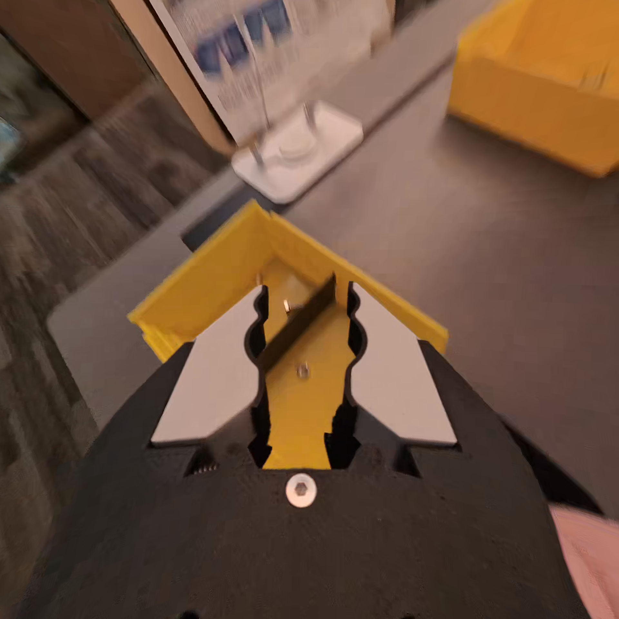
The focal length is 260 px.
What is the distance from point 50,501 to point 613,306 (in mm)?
1822

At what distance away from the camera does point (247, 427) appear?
2.79 inches

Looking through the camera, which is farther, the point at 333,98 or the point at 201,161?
the point at 201,161

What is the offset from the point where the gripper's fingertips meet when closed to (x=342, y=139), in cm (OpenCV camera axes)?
(6.3, -30.5, 33.6)

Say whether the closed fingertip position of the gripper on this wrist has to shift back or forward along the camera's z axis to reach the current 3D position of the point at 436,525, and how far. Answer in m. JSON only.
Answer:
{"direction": "back", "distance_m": 0.107}

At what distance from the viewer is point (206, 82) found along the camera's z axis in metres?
0.28

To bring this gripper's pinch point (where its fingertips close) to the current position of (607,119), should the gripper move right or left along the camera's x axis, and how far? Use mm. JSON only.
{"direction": "right", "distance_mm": 374}

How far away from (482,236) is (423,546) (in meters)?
0.43

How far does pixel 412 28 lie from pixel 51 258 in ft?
6.83

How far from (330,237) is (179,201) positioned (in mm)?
1483

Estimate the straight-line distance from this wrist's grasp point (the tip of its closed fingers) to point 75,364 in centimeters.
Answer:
46.9

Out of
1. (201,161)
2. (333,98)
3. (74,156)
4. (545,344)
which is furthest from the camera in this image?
(74,156)

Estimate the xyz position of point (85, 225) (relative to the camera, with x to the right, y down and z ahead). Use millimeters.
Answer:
(-1401, -525, 1622)

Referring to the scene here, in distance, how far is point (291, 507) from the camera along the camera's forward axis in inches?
1.91

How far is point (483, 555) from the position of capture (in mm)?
42

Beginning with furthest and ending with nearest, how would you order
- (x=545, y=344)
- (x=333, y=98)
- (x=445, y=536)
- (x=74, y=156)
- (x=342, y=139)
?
(x=74, y=156) → (x=333, y=98) → (x=342, y=139) → (x=545, y=344) → (x=445, y=536)

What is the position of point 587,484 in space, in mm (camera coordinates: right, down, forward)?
(283, 178, 264)

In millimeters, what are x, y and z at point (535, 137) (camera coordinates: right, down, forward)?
(348, -264, 399)

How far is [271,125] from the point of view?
1.082 ft

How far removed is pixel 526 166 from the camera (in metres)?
0.40

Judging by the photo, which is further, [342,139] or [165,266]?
[342,139]

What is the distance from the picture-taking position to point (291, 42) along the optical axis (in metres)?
0.31

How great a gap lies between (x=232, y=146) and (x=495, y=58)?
389 millimetres

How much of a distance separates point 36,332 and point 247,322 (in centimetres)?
195.3

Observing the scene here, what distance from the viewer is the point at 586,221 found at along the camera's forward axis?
358 millimetres

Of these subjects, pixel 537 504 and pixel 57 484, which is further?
pixel 57 484

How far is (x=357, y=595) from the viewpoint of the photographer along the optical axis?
3.8cm
